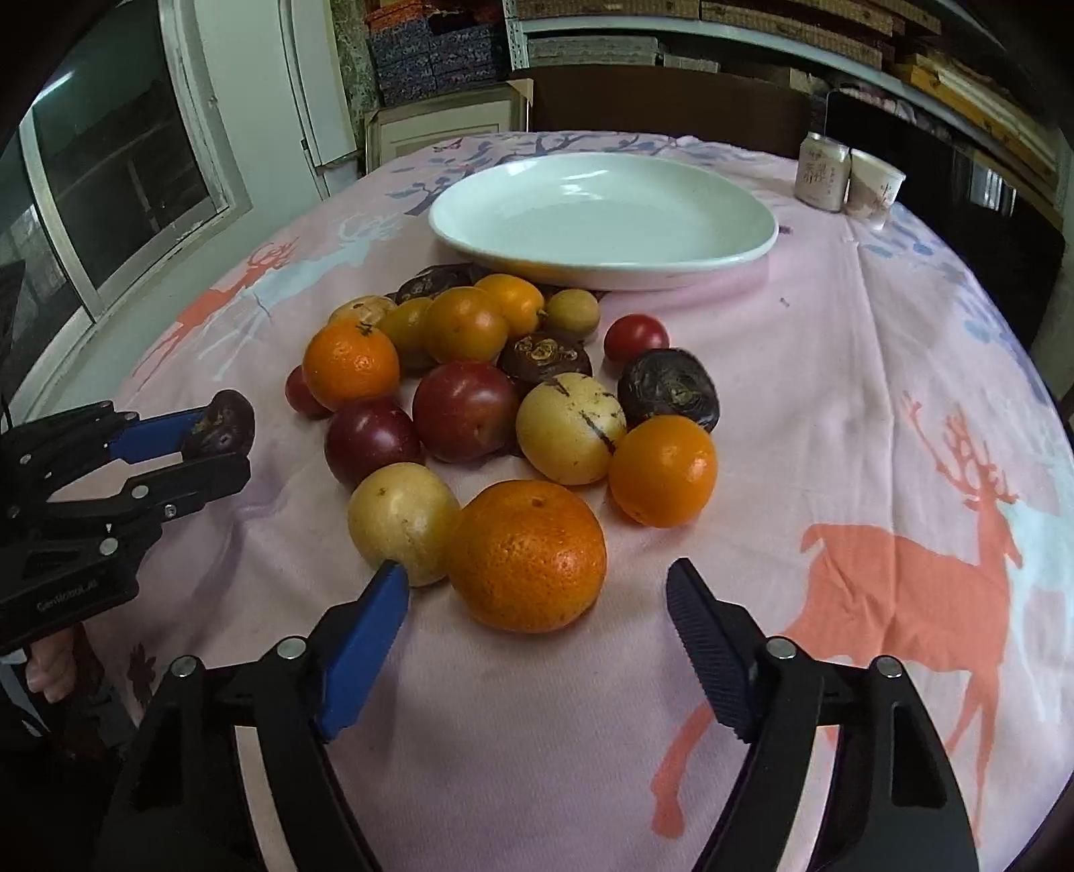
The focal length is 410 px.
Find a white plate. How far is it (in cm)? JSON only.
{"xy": [587, 219], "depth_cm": 28.4}
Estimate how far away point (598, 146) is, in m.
0.46
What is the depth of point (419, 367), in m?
0.20
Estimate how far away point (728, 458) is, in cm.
15.4
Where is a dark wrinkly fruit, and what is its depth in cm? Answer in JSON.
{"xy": [662, 379], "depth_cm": 15.2}
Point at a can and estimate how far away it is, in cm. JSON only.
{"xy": [822, 177], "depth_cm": 30.0}
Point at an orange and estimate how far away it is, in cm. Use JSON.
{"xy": [527, 555], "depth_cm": 10.0}
